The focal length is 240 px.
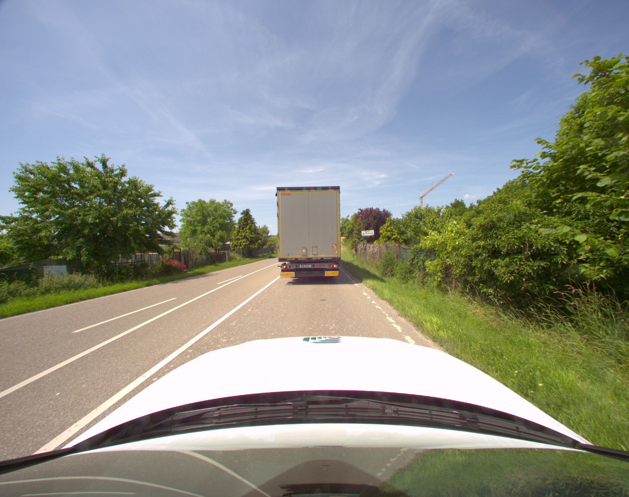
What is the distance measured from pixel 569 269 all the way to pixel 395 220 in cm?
3112

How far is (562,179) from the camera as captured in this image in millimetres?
3983

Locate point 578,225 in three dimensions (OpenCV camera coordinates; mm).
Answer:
(4053, -339, 3670)

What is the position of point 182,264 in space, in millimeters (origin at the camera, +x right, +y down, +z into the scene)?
(-10277, 1316, 17672)

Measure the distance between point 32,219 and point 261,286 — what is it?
38.2 ft

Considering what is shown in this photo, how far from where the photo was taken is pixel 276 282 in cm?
1027

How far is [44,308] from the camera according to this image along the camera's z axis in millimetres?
7252

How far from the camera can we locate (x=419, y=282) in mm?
8406

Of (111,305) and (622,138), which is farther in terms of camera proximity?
(111,305)

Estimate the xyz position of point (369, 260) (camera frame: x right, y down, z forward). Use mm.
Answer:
(3558, 914, 16571)

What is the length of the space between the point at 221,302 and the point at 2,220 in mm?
12822

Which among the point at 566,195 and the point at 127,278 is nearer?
the point at 566,195

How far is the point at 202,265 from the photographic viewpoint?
2295cm

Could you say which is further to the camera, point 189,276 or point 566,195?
point 189,276

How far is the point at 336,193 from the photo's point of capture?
31.1ft

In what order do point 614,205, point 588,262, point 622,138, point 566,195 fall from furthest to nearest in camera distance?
point 566,195 > point 588,262 > point 614,205 > point 622,138

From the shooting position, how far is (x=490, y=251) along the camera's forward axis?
15.2ft

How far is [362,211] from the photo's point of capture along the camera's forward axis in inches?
1398

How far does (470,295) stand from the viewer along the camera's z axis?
19.4ft

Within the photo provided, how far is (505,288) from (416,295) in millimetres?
2685

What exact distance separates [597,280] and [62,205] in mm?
19103

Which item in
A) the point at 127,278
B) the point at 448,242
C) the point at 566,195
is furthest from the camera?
the point at 127,278

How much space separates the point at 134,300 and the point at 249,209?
3060 cm
